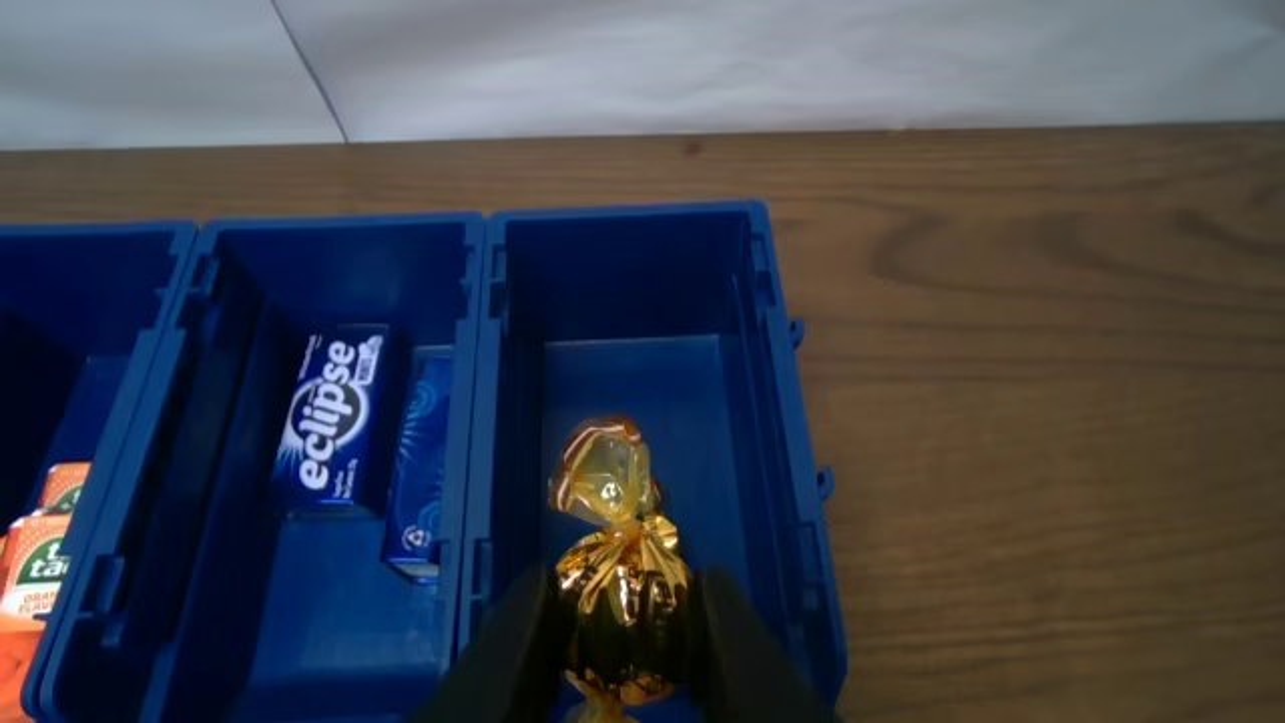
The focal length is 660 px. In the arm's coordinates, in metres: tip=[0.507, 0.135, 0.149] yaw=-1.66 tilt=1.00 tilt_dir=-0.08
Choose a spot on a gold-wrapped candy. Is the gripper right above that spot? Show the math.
Gold-wrapped candy: pixel (617, 553)
Spot straight below the gripper: (640, 569)
Error right in the image: about -0.004 m
Error up in the image: about 0.001 m
Image right, in the arm's axes = (cos(yaw), sin(yaw)) = (cos(-1.66), sin(-1.66)) = (-0.089, -0.996)
Image up, in the arm's axes = (-sin(yaw), cos(yaw)) = (0.996, -0.089)
Move = error right * image right + error up * image up = -0.004 * (-0.089, -0.996) + 0.001 * (0.996, -0.089) = (0.001, 0.004) m
Goal = tip + move = (0.507, 0.135) + (0.001, 0.004) = (0.508, 0.139) m
Distance to move = sqrt(0.001^2 + 0.004^2) = 0.004 m
Lined up (within 0.02 m)? 0.004 < 0.02, so yes
